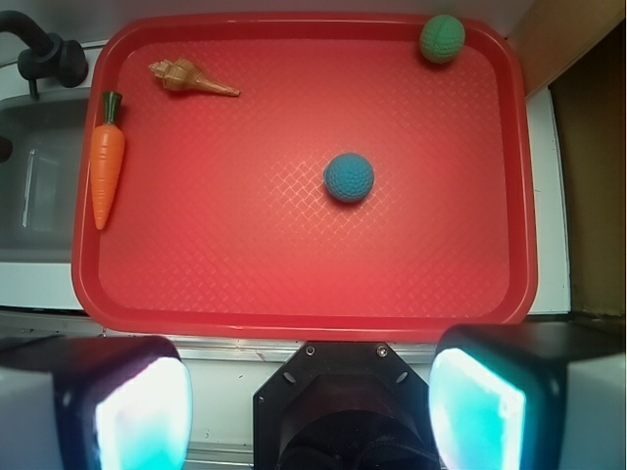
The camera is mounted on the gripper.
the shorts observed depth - Not in view
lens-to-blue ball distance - 0.263 metres
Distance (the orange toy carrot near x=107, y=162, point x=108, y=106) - 0.055 metres
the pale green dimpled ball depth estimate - 0.284 metres
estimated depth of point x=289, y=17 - 0.304 metres
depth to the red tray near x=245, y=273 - 0.289 metres
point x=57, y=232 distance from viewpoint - 0.300 metres
